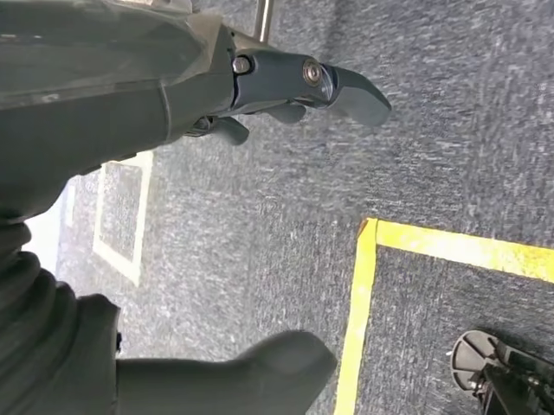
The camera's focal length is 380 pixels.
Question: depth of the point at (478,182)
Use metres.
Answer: 0.459 m

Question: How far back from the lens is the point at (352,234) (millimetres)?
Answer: 587 mm

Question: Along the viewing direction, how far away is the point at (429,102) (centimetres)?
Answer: 50.6 cm

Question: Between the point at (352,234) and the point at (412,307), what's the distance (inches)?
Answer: 5.5 in

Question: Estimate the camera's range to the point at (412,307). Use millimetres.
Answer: 515 mm

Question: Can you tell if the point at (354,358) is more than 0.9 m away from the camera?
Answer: nope

